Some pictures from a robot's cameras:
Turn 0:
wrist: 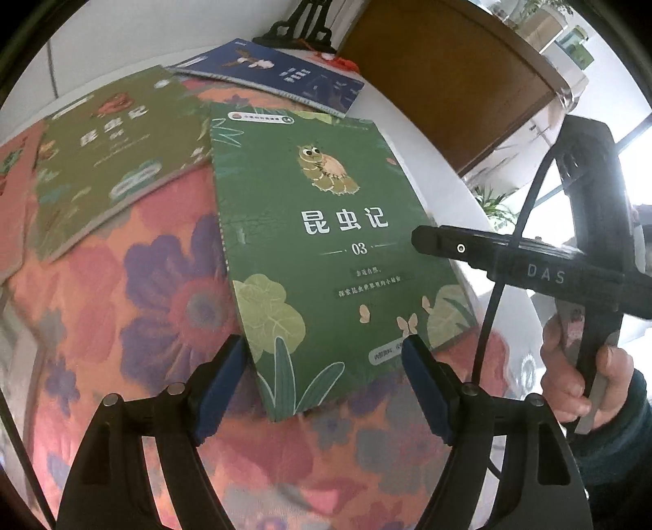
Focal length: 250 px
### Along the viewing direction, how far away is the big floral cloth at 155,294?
114 millimeters

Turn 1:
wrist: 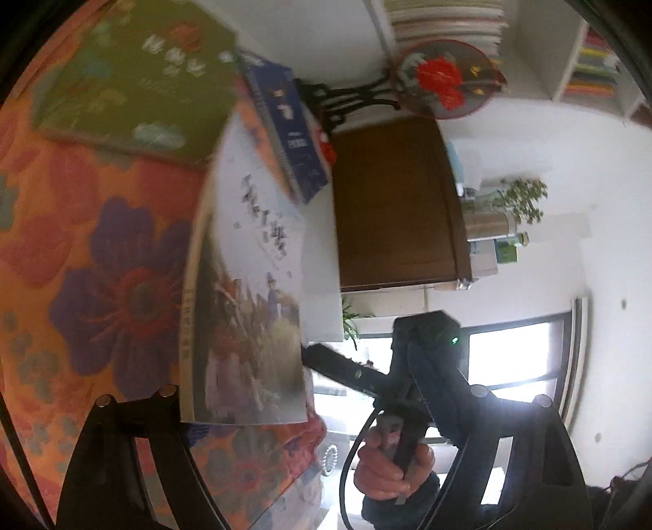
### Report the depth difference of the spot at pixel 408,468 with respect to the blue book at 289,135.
-117 millimeters

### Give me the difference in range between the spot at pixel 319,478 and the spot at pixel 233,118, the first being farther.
85 millimeters

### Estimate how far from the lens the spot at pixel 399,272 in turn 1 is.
451 millimeters

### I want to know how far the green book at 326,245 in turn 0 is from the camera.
152 millimeters

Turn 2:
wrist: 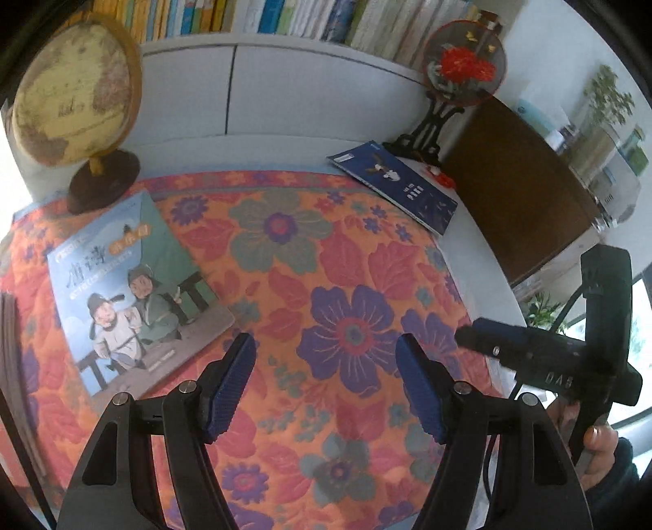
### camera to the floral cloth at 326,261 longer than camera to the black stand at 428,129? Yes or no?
no

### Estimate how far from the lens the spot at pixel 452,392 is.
70 millimeters

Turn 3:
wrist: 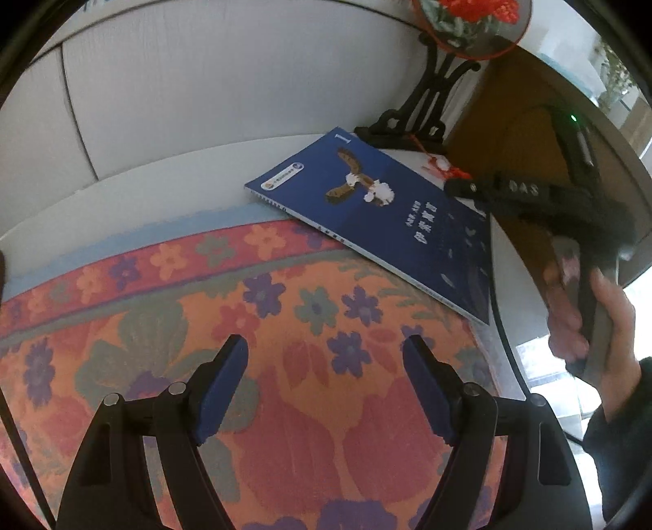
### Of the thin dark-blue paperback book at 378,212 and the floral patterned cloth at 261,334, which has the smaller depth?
the floral patterned cloth

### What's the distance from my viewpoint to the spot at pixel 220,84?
170 millimeters

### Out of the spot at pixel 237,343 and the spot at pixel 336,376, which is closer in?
the spot at pixel 237,343

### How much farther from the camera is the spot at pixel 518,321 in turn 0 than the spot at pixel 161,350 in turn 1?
130 millimeters

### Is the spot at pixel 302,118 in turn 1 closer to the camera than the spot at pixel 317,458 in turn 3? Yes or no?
no

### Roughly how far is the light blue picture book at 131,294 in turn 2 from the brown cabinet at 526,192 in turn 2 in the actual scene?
617 millimeters

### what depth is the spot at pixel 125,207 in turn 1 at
104 millimeters

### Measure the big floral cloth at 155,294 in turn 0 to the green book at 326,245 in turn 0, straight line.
105 millimeters

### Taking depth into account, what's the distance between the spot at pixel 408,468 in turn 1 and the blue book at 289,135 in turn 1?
414 millimeters

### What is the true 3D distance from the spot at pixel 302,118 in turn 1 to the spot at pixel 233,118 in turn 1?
213 millimeters

